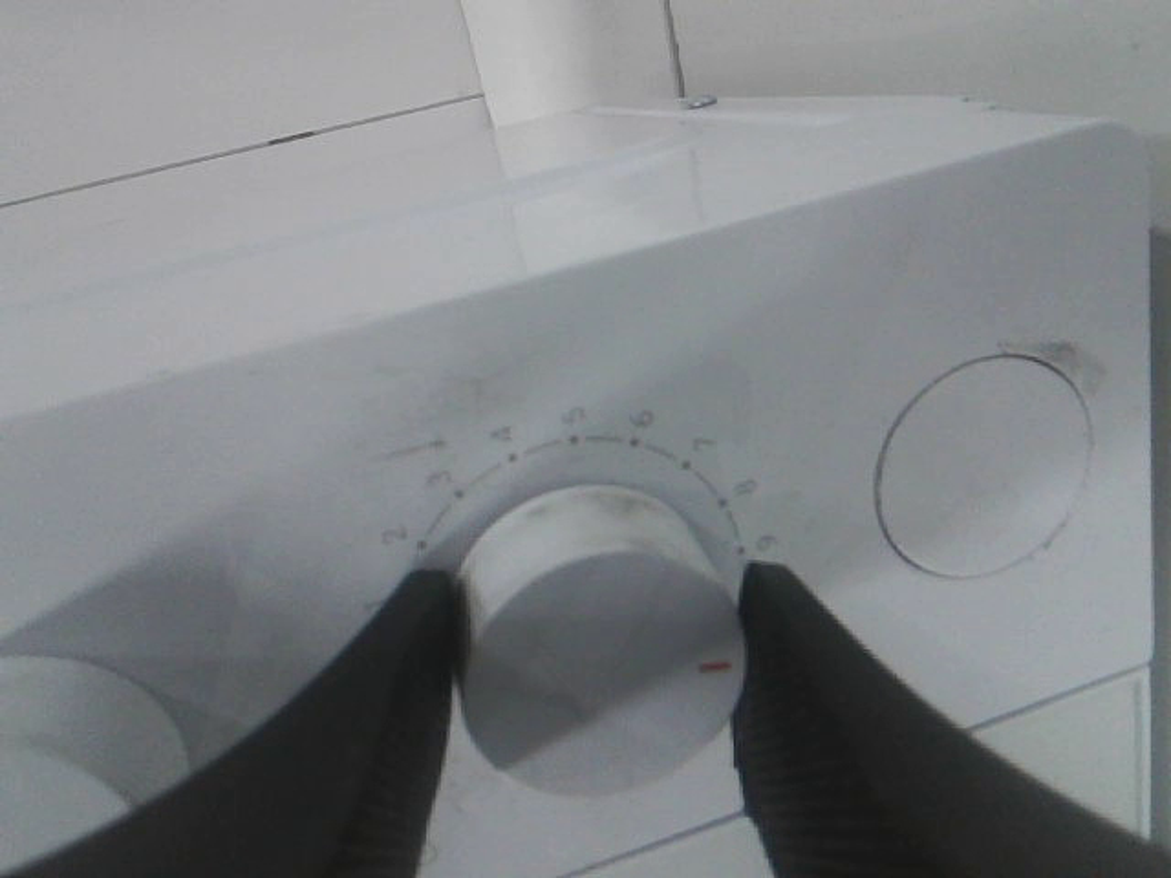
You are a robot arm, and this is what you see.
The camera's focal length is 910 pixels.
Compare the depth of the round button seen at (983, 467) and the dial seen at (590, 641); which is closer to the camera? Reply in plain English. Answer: The dial is nearer.
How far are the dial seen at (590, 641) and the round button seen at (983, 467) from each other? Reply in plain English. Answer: Close to 2.6 inches.
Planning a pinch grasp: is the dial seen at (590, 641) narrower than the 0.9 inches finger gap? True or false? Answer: False.
